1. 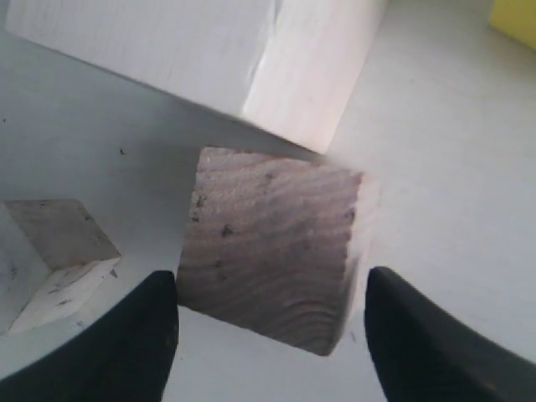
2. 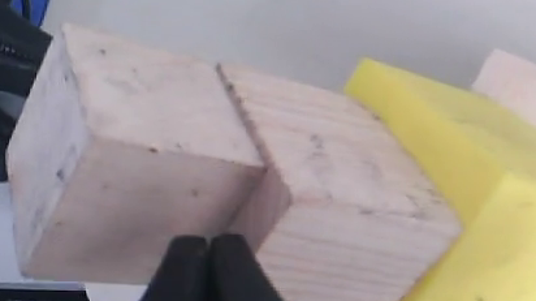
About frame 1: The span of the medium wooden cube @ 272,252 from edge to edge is 5.0cm.
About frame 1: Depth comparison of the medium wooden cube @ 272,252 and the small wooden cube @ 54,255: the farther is the small wooden cube.
